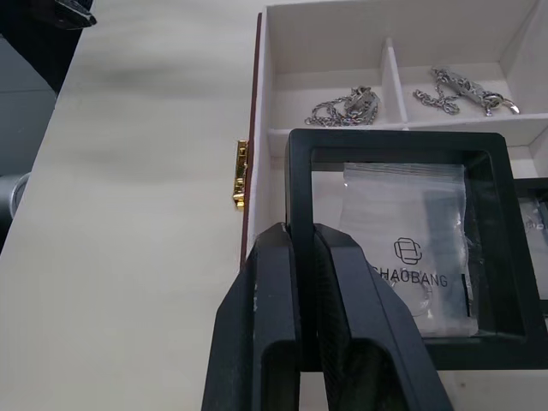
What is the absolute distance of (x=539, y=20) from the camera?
188mm

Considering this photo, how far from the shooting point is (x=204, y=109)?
238 millimetres

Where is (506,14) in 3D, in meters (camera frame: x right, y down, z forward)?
(0.138, -0.113, 0.194)

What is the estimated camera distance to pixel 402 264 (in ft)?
0.326

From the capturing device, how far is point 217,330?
0.063 m

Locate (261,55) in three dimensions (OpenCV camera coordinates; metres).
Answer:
(-0.007, -0.082, 0.180)

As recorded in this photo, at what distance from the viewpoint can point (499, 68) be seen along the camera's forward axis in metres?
0.216

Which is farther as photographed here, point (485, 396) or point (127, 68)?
point (127, 68)

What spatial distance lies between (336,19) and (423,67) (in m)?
0.070

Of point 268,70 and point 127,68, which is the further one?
point 127,68

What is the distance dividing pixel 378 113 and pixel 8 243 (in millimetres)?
250

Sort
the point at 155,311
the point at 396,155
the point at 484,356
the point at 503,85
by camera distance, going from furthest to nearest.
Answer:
1. the point at 503,85
2. the point at 155,311
3. the point at 396,155
4. the point at 484,356

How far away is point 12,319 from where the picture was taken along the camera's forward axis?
0.185m

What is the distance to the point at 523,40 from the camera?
0.649 feet

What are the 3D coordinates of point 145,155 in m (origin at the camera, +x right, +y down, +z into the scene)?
(-0.088, -0.034, 0.227)

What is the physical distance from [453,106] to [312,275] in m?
0.179

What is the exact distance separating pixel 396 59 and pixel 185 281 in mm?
194

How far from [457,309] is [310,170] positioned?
58 mm

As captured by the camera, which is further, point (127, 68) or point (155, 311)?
point (127, 68)

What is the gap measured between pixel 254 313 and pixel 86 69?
0.288 meters

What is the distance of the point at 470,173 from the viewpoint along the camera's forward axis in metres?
0.109

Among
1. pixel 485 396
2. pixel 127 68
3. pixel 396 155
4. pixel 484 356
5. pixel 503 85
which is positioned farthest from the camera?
pixel 127 68

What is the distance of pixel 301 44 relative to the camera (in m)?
0.213
